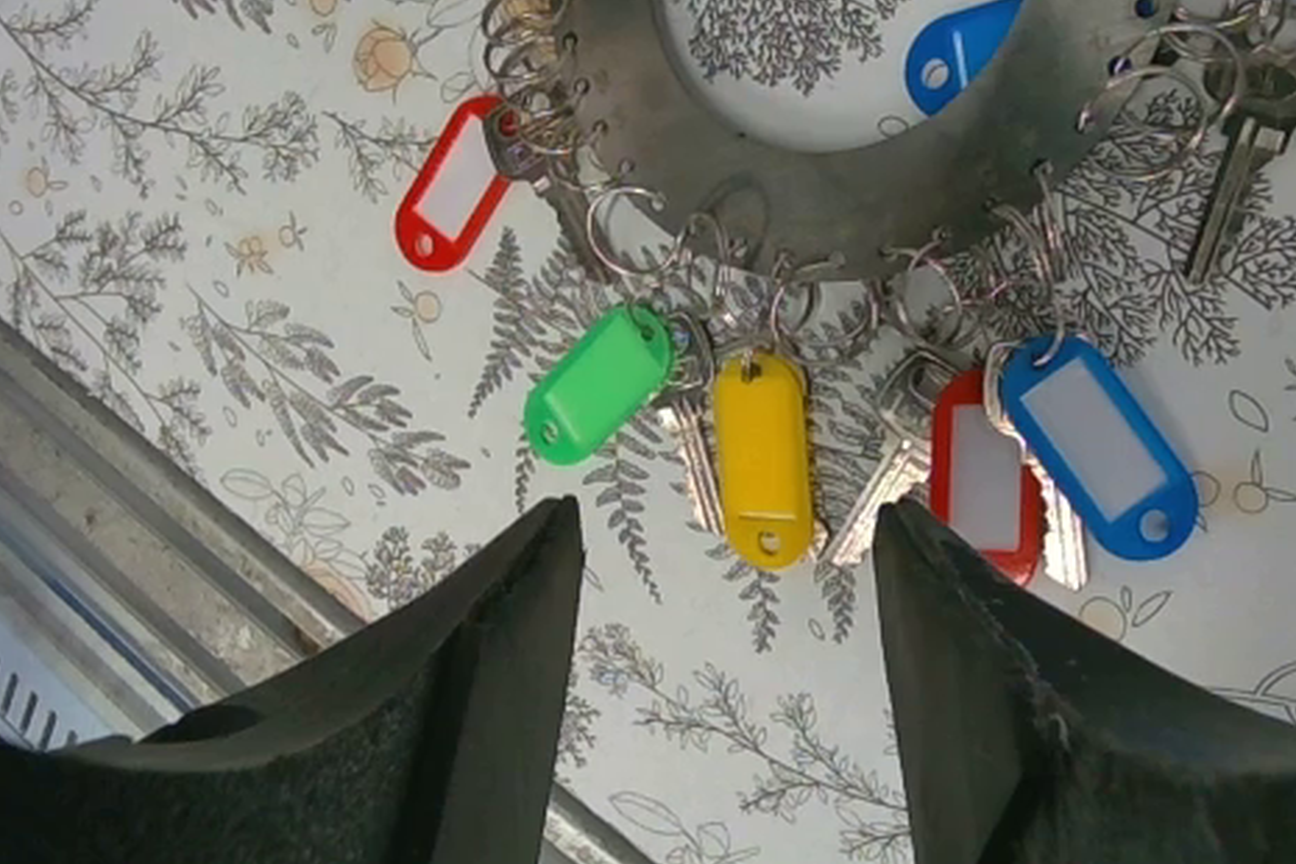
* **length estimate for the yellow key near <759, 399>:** 1.9 inches
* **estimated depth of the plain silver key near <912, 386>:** 9.2 inches
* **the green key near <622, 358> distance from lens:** 10.1 inches
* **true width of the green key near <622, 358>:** 0.9 inches
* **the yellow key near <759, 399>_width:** 0.8 inches
